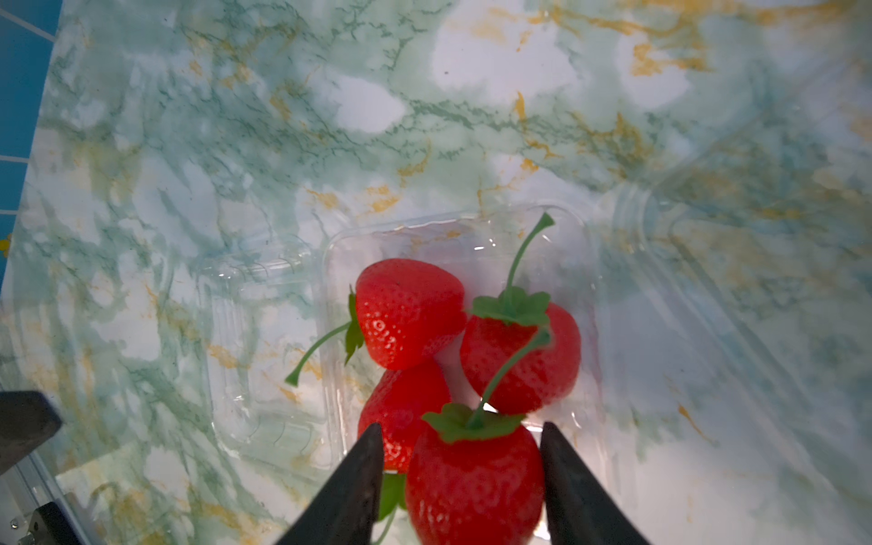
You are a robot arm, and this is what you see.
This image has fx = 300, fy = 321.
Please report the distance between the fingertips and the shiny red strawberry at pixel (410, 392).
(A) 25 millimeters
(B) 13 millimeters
A
